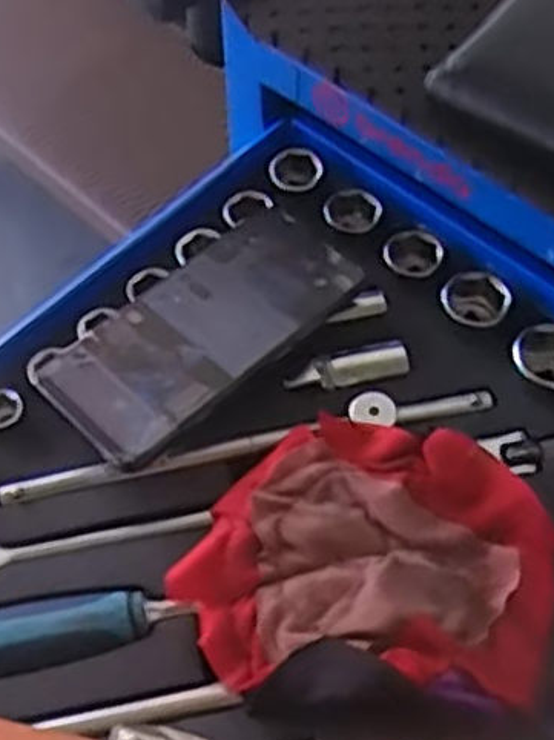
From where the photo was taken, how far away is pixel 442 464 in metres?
0.482

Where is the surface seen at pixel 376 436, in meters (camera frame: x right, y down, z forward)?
(0.048, 0.032, 0.496)

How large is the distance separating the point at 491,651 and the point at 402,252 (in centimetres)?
22.3

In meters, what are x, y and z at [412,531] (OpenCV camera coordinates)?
(0.061, 0.073, 0.465)

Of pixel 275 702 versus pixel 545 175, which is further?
pixel 545 175

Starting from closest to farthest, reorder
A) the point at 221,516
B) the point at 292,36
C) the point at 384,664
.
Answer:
the point at 384,664 < the point at 221,516 < the point at 292,36

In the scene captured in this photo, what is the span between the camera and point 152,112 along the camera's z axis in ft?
4.643

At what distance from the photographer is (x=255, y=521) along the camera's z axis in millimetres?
466

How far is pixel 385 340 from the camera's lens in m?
0.540

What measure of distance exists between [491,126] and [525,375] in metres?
0.124

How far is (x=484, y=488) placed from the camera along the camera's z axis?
0.478 metres

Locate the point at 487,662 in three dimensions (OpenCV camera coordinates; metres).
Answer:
(0.089, 0.124, 0.437)

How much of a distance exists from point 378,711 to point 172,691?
3.53 inches

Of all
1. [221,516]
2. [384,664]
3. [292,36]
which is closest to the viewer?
[384,664]

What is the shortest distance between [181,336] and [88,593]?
13.2 centimetres

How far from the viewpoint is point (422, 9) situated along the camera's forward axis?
1.810 feet

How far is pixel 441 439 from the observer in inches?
19.10

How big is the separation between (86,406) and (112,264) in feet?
0.315

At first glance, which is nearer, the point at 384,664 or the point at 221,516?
the point at 384,664

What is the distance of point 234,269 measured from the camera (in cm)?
53.4

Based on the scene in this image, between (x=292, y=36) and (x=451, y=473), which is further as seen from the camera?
(x=292, y=36)

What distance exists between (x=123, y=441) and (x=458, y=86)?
0.229 metres

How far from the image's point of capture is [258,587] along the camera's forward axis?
1.485 feet
